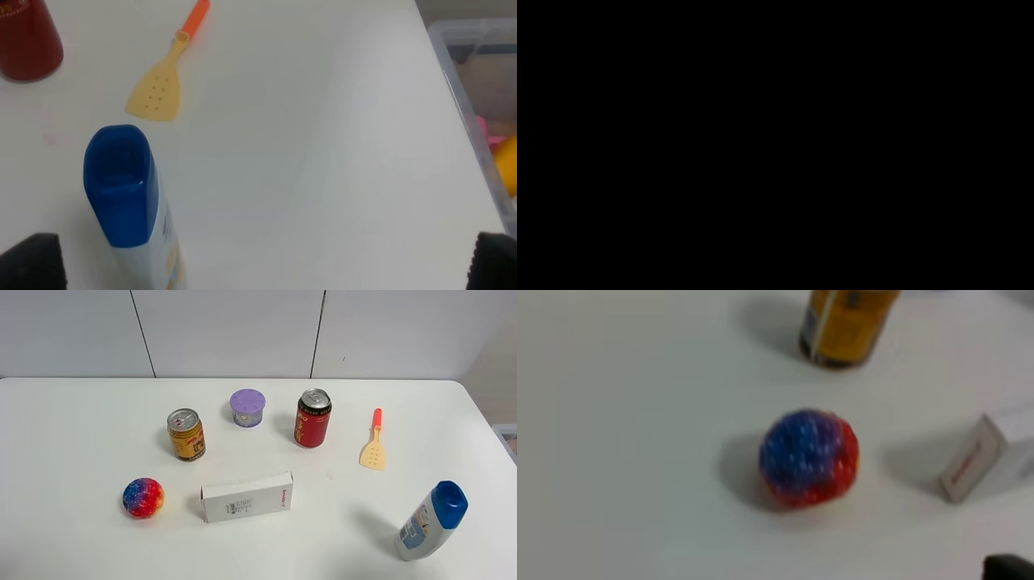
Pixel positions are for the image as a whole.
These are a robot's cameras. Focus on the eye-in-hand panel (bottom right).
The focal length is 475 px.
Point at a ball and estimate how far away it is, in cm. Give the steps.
Pixel: (808, 458)
Edge pixels: (760, 472), (856, 440)
Span in the image = sqrt((856 - 760)^2 + (472 - 440)^2) = 101 px
Physical span ≈ 6.6 cm
Distance from the camera = focal length * physical span / span in the image = 475 * 6.6 / 101 = 31.0 cm
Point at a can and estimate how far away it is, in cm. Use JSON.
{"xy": [851, 302], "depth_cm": 36.8}
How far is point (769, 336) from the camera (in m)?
0.437
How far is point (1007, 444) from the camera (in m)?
0.305
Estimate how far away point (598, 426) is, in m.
0.367
